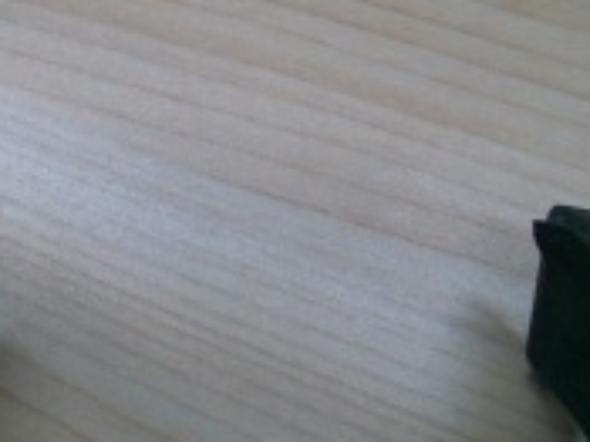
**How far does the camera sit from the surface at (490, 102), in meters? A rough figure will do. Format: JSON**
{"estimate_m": 0.13}

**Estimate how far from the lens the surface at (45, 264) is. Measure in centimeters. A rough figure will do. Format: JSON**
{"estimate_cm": 11}

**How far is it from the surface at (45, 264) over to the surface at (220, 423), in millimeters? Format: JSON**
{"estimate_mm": 35}

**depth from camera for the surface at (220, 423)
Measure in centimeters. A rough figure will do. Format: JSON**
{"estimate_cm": 10}

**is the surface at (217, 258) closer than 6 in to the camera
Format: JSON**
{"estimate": true}

